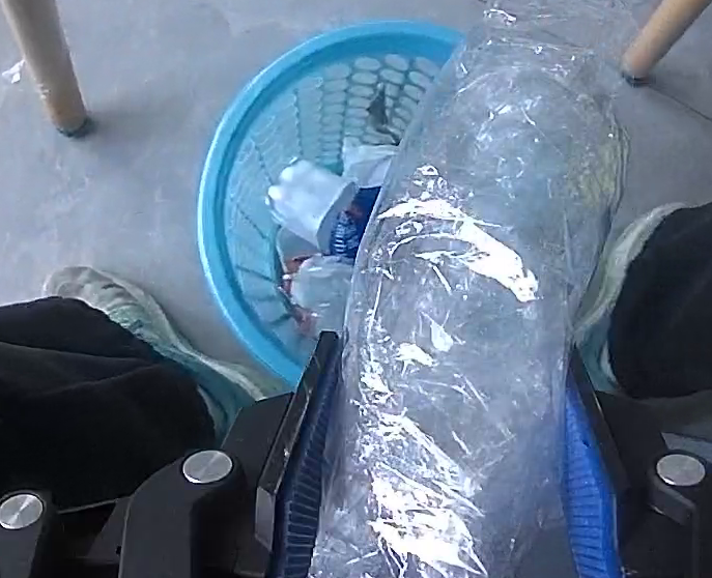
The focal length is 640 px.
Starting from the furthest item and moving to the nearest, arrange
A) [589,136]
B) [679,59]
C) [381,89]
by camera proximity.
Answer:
[679,59] > [381,89] > [589,136]

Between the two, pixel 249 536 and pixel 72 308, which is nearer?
pixel 249 536

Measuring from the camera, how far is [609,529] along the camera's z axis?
80 mm

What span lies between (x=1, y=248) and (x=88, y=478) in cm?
44.3

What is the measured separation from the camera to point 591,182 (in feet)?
0.430

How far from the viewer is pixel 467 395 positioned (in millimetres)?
112

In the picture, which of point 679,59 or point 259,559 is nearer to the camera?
point 259,559

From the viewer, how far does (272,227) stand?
597 millimetres

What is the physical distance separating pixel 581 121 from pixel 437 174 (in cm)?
3.6

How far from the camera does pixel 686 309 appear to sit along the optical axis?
0.466m

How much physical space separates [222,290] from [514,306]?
0.991 ft

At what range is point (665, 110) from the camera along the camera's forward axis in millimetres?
724

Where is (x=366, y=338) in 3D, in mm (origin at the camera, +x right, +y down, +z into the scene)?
(2, 9, 120)

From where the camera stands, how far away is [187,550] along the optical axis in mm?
73

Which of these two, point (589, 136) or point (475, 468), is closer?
point (475, 468)

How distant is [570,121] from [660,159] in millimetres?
680

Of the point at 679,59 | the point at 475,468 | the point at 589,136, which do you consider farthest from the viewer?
the point at 679,59

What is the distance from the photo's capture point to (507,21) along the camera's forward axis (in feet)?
0.486

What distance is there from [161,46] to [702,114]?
69.0 centimetres

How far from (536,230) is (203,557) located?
87 mm

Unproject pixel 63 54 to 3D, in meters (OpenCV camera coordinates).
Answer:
(-0.265, -0.195, 0.493)

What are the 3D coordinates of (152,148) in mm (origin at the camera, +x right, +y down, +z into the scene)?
(-222, -144, 651)

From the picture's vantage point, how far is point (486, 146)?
0.438 feet
